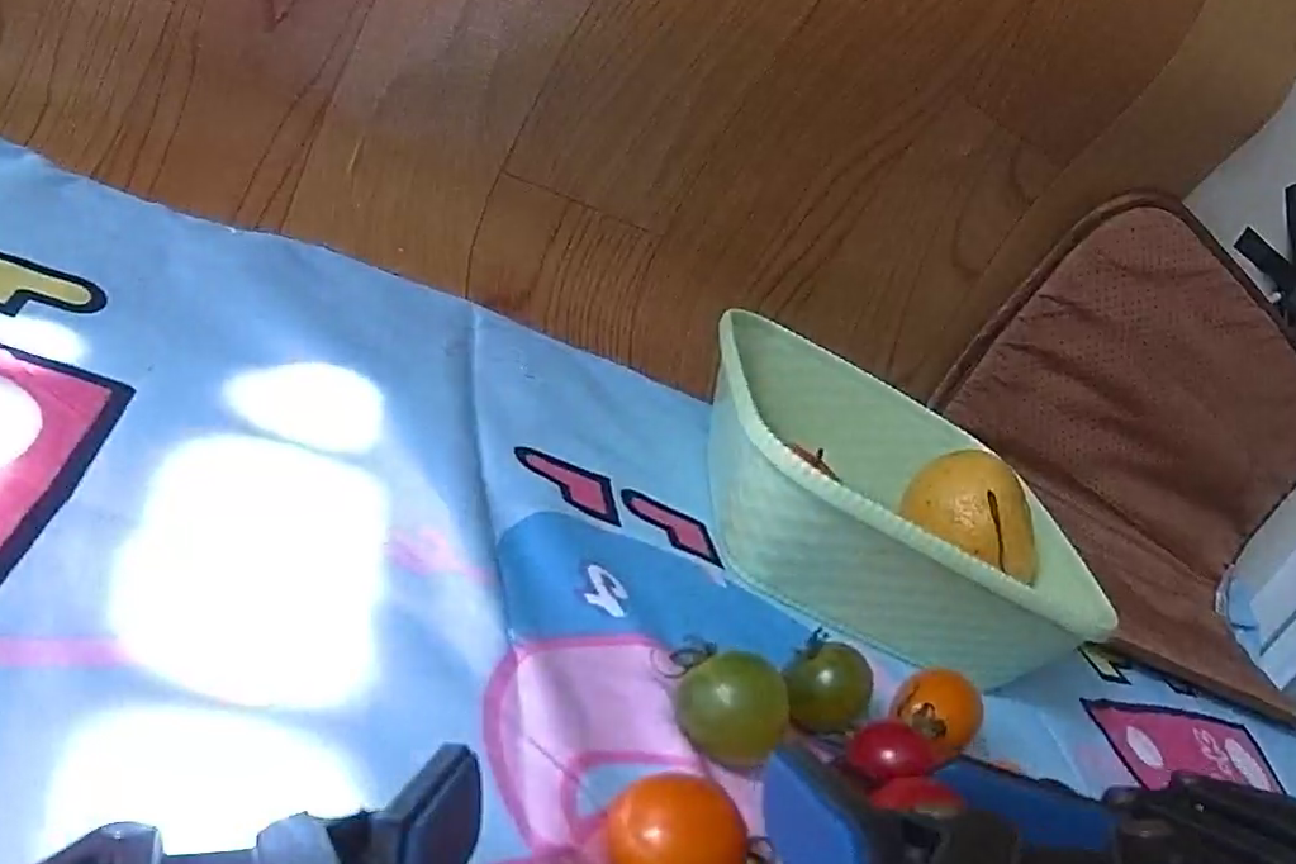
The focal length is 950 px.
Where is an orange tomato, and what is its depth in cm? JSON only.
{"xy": [673, 827], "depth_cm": 18.9}
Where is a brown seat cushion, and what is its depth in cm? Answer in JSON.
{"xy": [1137, 381], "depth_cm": 53.9}
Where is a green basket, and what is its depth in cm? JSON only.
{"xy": [827, 547], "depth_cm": 30.6}
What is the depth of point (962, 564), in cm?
29.7
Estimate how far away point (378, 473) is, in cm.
26.2
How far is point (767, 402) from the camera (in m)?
0.44
